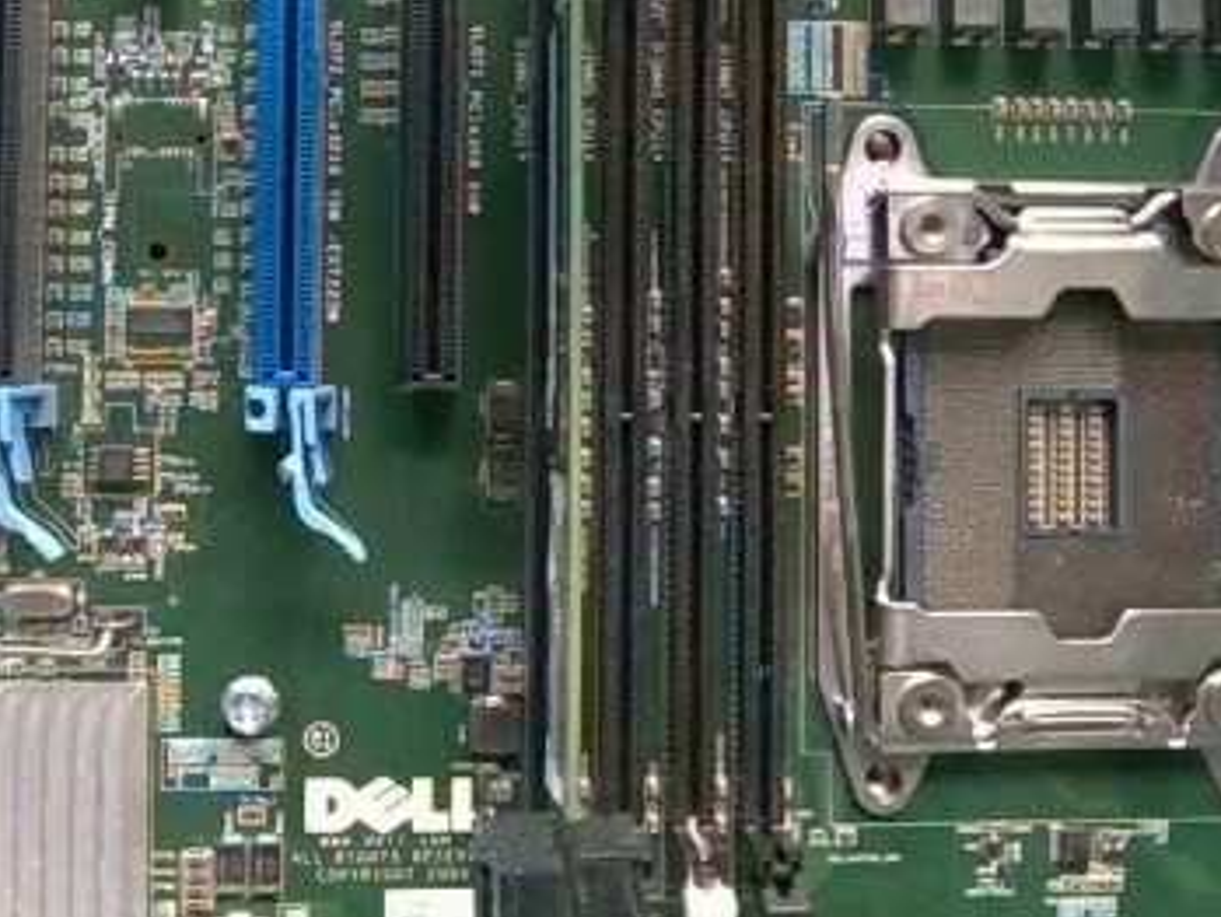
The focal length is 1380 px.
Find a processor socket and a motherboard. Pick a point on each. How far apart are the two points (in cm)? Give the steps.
Processor socket: at (1075, 453), depth ~ 20.7 cm
Motherboard: at (180, 645), depth ~ 20.1 cm
Offset in the image plane ~ 13.6 cm
Depth offset = 20.7 - 20.1 = 0.6 cm
Distance = sqrt(offset in the image plane**2 + depth offset**2) = sqrt(13.6**2 + 0.6**2) = 13.6 cm
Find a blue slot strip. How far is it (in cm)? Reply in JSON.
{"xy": [295, 85], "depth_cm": 19.6}
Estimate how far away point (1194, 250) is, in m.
0.206
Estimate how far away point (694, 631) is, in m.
0.202
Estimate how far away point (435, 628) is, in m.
0.203
